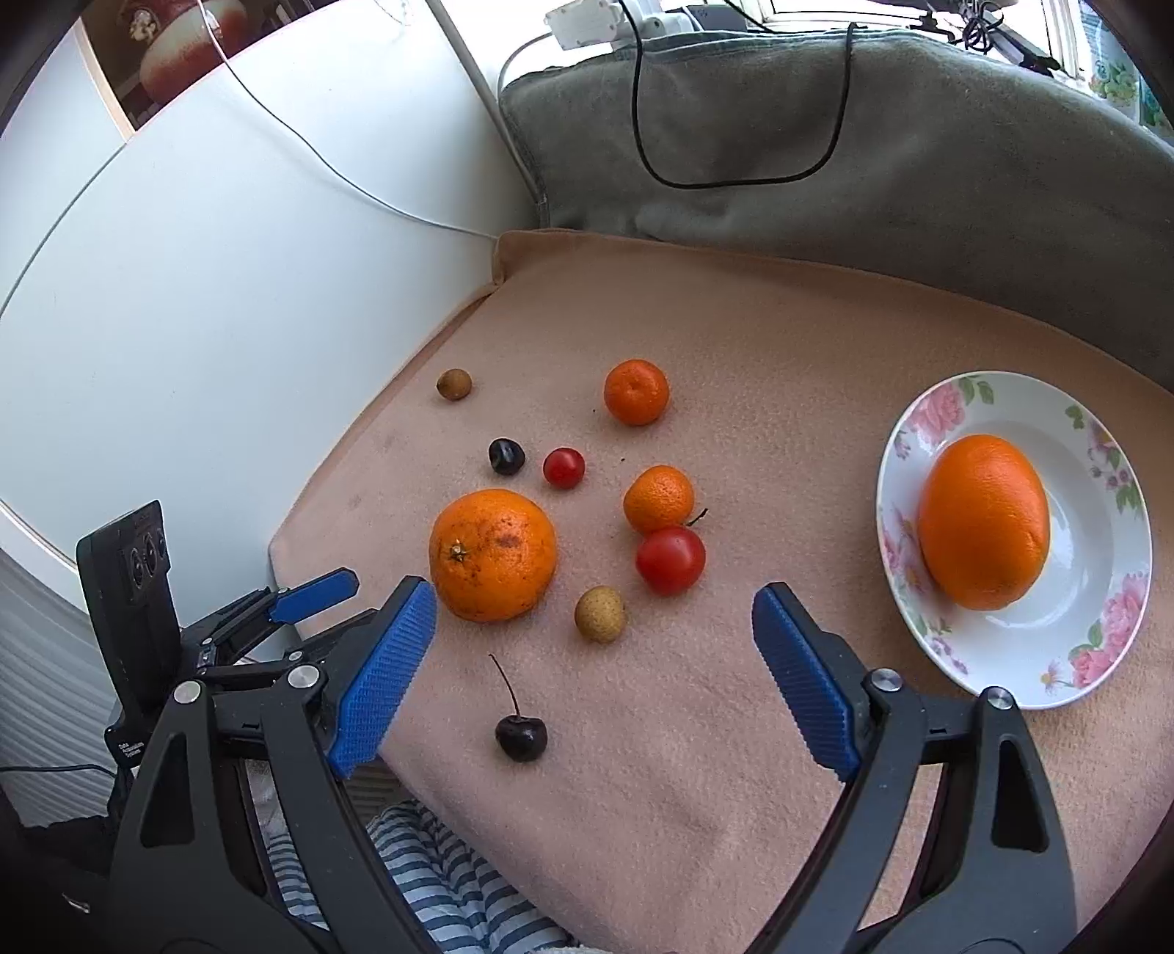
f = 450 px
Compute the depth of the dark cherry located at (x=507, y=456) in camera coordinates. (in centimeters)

About 30 centimeters

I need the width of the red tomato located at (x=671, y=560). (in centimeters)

About 3 centimeters

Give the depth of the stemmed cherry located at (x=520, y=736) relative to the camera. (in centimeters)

About 18 centimeters

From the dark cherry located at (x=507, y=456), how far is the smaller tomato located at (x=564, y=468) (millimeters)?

About 46 millimeters

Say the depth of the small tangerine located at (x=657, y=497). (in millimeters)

About 219 millimeters

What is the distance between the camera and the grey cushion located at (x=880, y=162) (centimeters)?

About 19 centimeters

